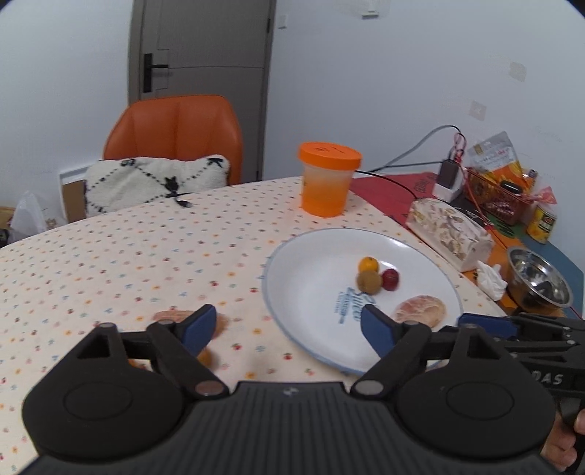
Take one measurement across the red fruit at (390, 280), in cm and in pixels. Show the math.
Physical size ≈ 2.7 cm
Endpoints: (390, 267), (390, 291)
Size in pixels = 291 − 267 = 24 px
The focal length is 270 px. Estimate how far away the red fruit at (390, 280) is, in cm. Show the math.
Depth = focal length × physical size ÷ size in pixels = 270 × 2.7 ÷ 24 = 30.4 cm
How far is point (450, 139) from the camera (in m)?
0.745
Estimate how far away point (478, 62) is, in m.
0.546
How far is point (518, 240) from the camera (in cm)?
47.8
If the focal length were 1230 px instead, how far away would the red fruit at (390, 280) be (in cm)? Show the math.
Depth = focal length × physical size ÷ size in pixels = 1230 × 2.7 ÷ 24 = 138.4 cm
